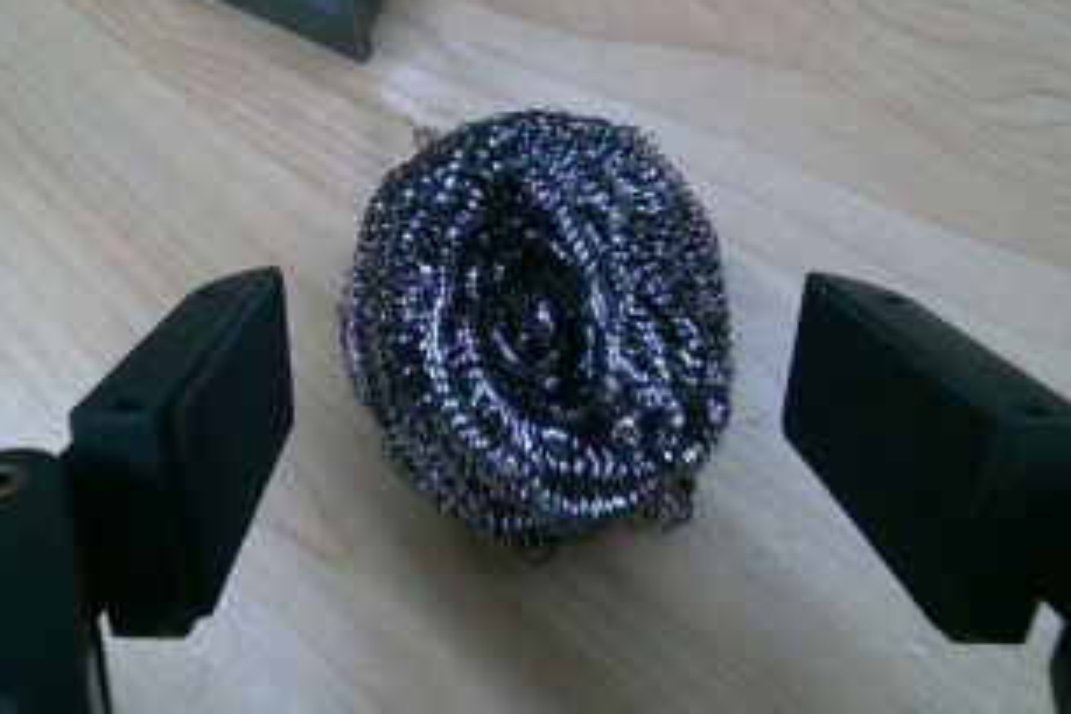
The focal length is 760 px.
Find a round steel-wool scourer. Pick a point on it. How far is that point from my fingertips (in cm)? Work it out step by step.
Where the fingertips would meet: at (538, 337), depth ≈ 11.2 cm
Round steel-wool scourer: at (537, 320), depth ≈ 10.4 cm
Ahead = object depth - fingertip depth = 10.4 - 11.2 = -0.8 cm
Right of the fingertips ≈ -0.1 cm
Down from the fingertips ≈ -0.3 cm
Distance = √(ahead² + right² + down²) = √((-0.8)² + (-0.1)² + (-0.3)²) = 0.9 cm
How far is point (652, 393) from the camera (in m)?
0.100
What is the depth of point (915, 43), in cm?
16.4
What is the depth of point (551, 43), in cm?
16.5
